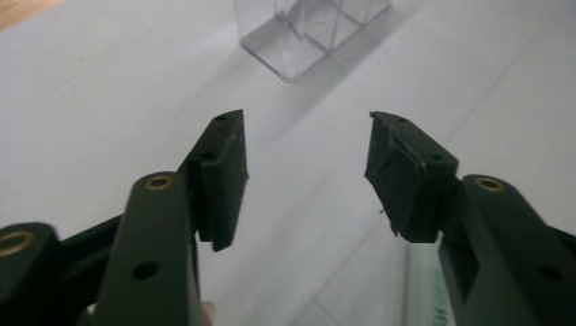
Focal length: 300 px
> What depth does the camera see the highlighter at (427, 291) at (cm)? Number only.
14.5
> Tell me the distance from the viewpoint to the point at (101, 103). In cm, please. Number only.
20.0
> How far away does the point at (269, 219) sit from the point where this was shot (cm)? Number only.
17.1
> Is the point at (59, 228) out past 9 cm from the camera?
yes
